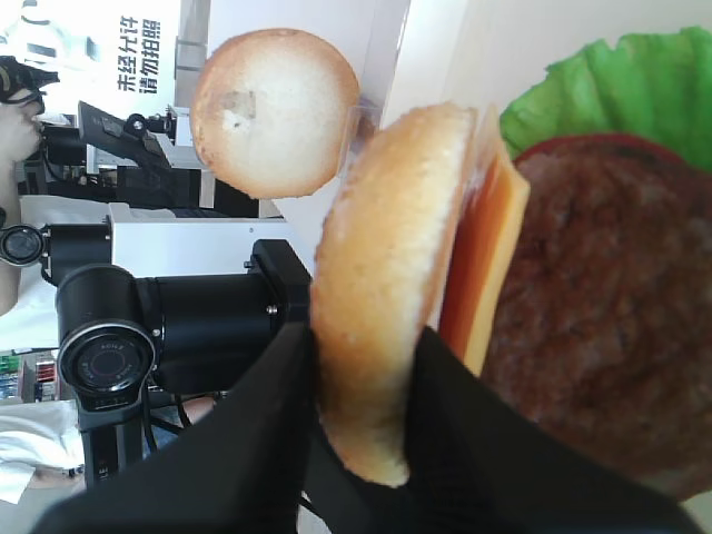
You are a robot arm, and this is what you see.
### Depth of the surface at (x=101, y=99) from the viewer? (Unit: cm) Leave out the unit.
279

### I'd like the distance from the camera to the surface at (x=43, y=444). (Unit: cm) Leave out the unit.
275

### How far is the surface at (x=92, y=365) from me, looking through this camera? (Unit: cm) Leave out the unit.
38

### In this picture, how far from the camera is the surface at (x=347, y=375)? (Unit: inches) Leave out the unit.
4

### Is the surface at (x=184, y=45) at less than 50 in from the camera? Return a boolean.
false

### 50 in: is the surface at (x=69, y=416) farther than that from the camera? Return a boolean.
true

